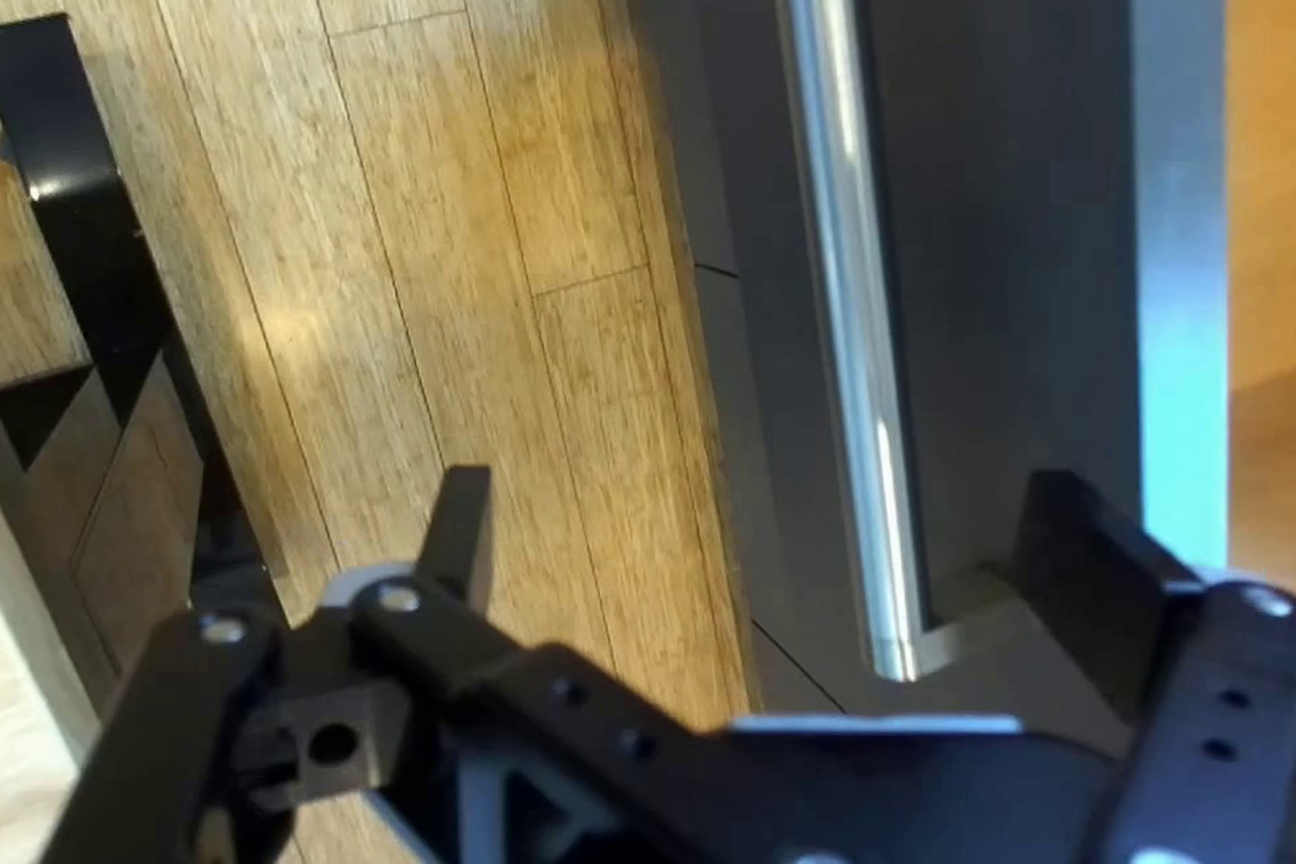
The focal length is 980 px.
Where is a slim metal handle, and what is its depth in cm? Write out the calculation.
Pixel: (882, 535)
Edges: (820, 296), (886, 288)
Span in the image = √((886 − 820)² + (296 − 288)²) = 66 px
Real span ≈ 1.4 cm
Depth = focal length × real span / span in the image = 980 × 1.4 / 66 = 20.8 cm
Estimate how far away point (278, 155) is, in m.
0.931
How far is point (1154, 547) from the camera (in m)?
0.128
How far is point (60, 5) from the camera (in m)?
0.849
